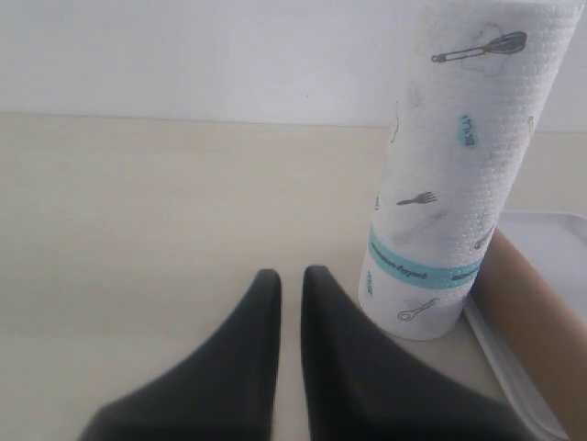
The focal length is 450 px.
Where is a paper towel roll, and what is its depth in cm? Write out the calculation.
Location: (449, 165)
Edges: (393, 128), (515, 177)
Size in pixels = √((515 - 393)² + (177 - 128)²) = 131 px
True size ≈ 7.9 cm
Distance from the camera = focal length × true size / size in pixels = 450 × 7.9 / 131 = 27.1 cm
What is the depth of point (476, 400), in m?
0.061
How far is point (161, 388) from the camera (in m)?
0.062
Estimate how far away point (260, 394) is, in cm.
6.0
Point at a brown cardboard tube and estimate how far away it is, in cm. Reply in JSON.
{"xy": [537, 312], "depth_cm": 31.0}
